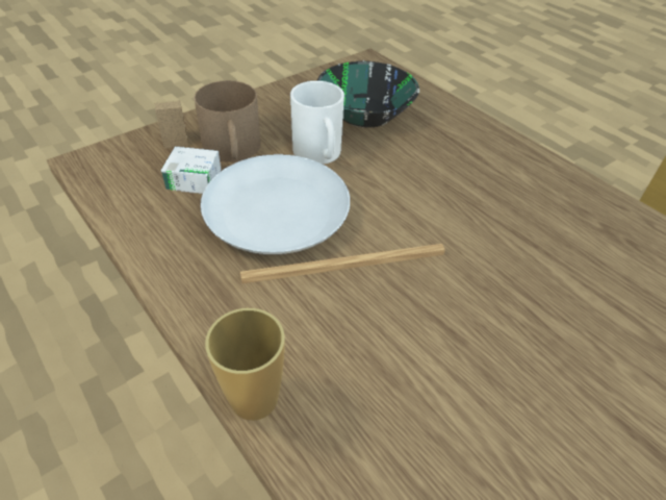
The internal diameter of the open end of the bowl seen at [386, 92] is 0.173 meters.
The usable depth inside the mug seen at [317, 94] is 0.095 meters.
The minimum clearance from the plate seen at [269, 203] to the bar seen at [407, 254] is 0.015 meters.
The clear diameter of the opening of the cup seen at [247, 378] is 0.066 meters.
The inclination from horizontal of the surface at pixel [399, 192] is 0°.
